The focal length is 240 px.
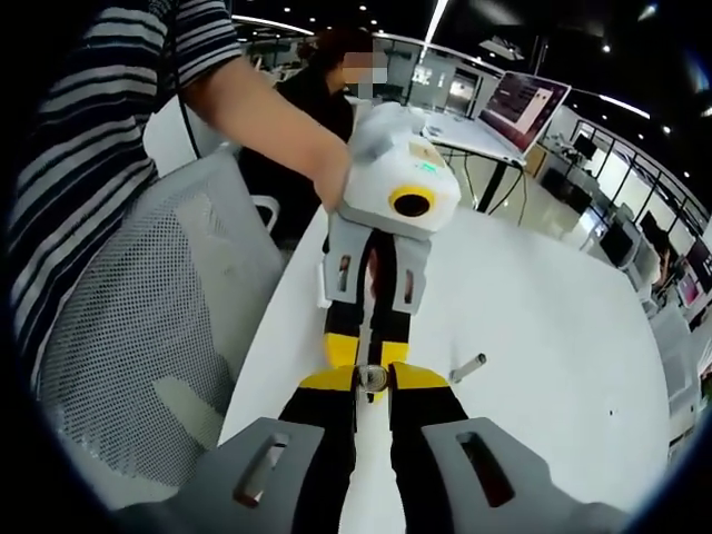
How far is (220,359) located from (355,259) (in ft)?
0.630

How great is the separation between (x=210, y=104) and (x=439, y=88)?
523.2cm

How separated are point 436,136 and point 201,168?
0.437m

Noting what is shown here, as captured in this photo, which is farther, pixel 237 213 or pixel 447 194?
pixel 237 213

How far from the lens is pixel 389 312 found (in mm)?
163

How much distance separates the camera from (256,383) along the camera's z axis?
199 millimetres

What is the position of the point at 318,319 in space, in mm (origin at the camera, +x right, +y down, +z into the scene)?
(-54, 65, 265)

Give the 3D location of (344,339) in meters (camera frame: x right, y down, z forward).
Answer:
(-0.013, 0.050, 0.148)

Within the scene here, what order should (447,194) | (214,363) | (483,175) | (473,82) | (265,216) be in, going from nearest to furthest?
1. (447,194)
2. (214,363)
3. (265,216)
4. (483,175)
5. (473,82)

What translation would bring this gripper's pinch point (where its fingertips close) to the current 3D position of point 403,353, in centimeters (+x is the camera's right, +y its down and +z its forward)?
(2.3, 0.1, 3.1)

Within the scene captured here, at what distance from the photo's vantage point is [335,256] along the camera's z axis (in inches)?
6.40

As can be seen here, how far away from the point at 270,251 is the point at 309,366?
0.153 m

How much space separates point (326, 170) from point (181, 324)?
205mm

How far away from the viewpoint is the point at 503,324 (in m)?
0.296

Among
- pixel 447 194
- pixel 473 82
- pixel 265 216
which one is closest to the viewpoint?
pixel 447 194

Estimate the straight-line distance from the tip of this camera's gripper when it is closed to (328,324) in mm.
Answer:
43

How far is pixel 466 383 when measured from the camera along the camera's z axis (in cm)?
22.9

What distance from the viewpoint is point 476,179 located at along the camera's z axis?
2.533 meters

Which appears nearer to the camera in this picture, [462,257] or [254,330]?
[254,330]

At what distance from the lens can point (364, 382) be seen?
11.6 centimetres

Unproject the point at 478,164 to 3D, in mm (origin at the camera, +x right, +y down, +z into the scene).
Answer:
(1688, -1477, 2990)

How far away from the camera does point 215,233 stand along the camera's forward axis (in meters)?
0.207

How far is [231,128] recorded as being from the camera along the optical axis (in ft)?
0.633

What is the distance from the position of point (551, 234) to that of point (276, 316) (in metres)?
3.343

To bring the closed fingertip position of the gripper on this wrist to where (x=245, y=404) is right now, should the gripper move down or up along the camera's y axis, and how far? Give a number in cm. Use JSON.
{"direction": "down", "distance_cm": 7.7}

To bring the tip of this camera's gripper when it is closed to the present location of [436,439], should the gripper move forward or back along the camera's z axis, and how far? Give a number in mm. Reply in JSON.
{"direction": "back", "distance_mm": 78}
